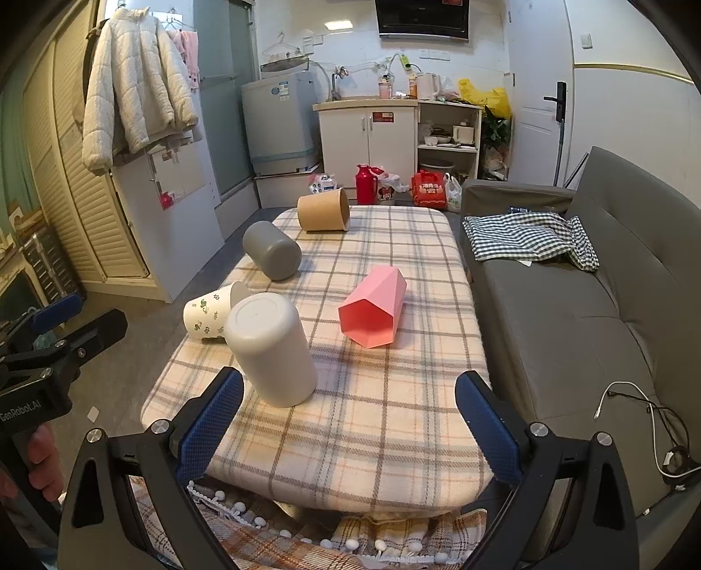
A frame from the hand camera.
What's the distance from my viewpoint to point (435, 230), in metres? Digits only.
0.519
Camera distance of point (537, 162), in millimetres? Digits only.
1277
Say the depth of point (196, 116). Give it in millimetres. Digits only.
844
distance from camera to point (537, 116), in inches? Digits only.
44.9
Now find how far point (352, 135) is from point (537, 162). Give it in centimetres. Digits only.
130.9
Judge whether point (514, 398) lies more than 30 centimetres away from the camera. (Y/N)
Y
